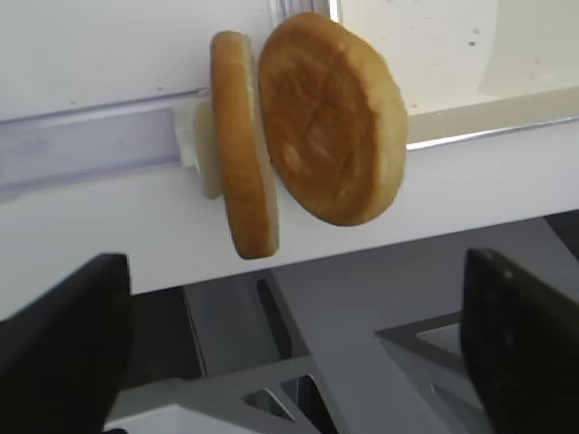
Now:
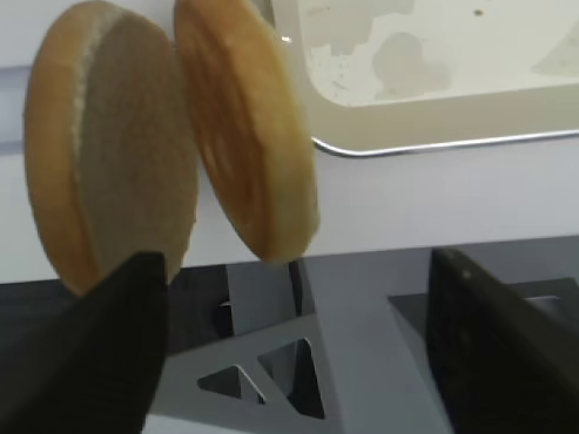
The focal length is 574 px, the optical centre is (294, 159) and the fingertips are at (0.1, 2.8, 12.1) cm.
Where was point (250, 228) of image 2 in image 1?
[344, 194]
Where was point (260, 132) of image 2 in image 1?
[373, 103]
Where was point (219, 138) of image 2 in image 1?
[314, 130]
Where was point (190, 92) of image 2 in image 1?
[273, 108]
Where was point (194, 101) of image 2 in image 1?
[280, 112]
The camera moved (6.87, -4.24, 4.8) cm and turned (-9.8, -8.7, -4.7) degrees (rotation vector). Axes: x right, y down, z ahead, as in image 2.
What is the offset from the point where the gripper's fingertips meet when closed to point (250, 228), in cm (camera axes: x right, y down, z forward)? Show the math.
Same point in image 1: (344, 194)
Lens distortion: small
Corrected for the turn = (344, 194) rotated by (9.8, 8.7, 4.7) degrees = (435, 103)
Disparity in x = 435 - 250 = 185 px
Pixels from centre = 435 - 294 = 141 px
Depth = (focal length * move right - pixels from centre * move ahead) / disparity = (574 * 6.87 - 141 * 4.8) / 185 = (3943.38 - 676.8) / 185 = 3266.58 / 185 = 17.7 cm
Right of the camera = (x - centre x) * depth / focal length = (250 - 294) * 17.7 / 574 = -1.4 cm
Down from the camera = (y - centre y) * depth / focal length = (228 - 159) * 17.7 / 574 = 2.1 cm
Offset = (right, down, depth) - fingertips = (-1.4, 2.1, 17.7) - (0.1, 2.8, 12.1) = (-1.5, -0.7, 5.6) cm
If I closed now, would that point be between the fingertips? no
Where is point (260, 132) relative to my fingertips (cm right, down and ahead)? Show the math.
Same point in image 1: (373, 103)
Lens distortion: small
Corrected for the turn = (373, 103) rotated by (9.8, 8.7, 4.7) degrees = (478, 8)
Disparity in x = 478 - 260 = 218 px
Pixels from centre = 478 - 294 = 184 px
Depth = (focal length * move right - pixels from centre * move ahead) / disparity = (574 * 6.87 - 184 * 4.8) / 218 = (3943.38 - 883.2) / 218 = 3060.18 / 218 = 14.0 cm
Right of the camera = (x - centre x) * depth / focal length = (260 - 294) * 14.0 / 574 = -0.8 cm
Down from the camera = (y - centre y) * depth / focal length = (132 - 159) * 14.0 / 574 = -0.7 cm
Offset = (right, down, depth) - fingertips = (-0.8, -0.7, 14.0) - (0.1, 2.8, 12.1) = (-0.9, -3.5, 1.9) cm
If I closed now, would that point be between the fingertips? no
